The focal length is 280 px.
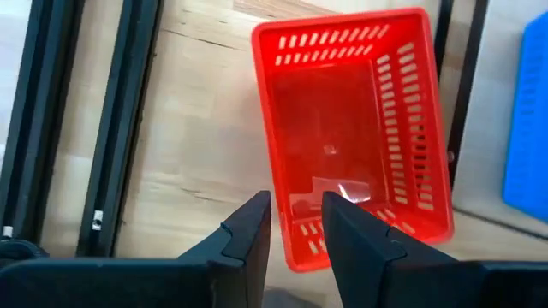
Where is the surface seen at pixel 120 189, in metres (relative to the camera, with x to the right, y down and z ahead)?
(-0.113, 0.024, 0.200)

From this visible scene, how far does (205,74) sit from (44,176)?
0.453 feet

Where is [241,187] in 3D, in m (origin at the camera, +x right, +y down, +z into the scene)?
(-0.028, 0.025, 0.226)

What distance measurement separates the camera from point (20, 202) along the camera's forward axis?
7.44 inches

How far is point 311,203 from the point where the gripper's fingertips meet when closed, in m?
0.124

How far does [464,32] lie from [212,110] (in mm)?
227

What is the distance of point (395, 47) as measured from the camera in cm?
20.2

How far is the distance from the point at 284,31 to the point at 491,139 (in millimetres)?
181

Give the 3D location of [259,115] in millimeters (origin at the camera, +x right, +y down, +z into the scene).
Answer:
(-13, -33, 224)

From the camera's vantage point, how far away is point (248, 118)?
0.734 feet

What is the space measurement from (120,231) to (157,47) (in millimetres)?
146

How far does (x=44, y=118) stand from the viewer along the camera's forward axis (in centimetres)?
18.9

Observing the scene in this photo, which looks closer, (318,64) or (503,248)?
(318,64)

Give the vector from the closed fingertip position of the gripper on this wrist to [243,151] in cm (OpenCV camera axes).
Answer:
(-3.6, -2.3, 11.5)

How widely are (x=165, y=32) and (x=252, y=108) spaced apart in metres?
0.087

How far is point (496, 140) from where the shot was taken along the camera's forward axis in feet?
0.708

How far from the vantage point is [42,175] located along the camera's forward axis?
0.644 ft

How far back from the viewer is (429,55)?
0.178 metres

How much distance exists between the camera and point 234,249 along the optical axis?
0.062 m

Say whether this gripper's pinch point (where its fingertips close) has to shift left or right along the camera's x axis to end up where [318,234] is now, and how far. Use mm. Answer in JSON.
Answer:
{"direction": "right", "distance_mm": 23}

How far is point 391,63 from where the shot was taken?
210 millimetres

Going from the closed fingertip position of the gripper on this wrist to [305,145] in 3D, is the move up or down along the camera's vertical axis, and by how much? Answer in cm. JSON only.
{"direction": "up", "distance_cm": 2.8}

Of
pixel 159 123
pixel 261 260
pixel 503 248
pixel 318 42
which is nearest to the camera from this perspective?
pixel 261 260

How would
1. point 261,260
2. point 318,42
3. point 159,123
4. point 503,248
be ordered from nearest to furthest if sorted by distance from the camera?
point 261,260
point 318,42
point 159,123
point 503,248

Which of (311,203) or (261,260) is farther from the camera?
(311,203)

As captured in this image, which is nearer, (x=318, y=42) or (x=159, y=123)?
(x=318, y=42)

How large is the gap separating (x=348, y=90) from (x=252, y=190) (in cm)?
11.5
